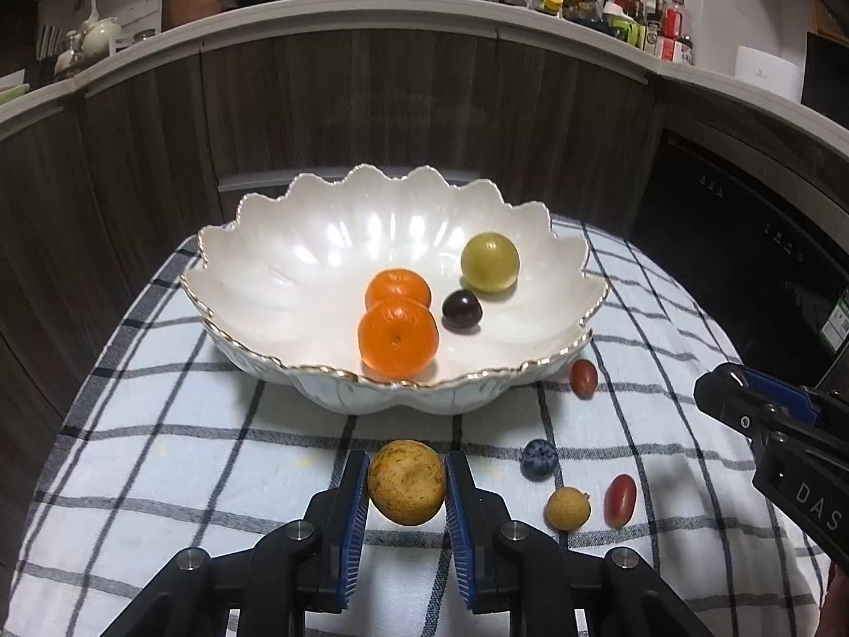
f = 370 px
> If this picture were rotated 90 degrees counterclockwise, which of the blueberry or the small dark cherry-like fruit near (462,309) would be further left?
The small dark cherry-like fruit
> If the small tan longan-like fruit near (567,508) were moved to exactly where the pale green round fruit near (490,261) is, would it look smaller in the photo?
Yes
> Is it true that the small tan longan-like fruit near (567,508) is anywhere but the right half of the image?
No
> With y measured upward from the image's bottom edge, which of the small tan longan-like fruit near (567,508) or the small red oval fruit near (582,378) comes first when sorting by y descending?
The small red oval fruit
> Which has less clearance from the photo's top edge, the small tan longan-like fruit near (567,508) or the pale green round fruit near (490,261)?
The pale green round fruit
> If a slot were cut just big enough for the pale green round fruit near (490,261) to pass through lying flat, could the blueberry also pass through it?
Yes
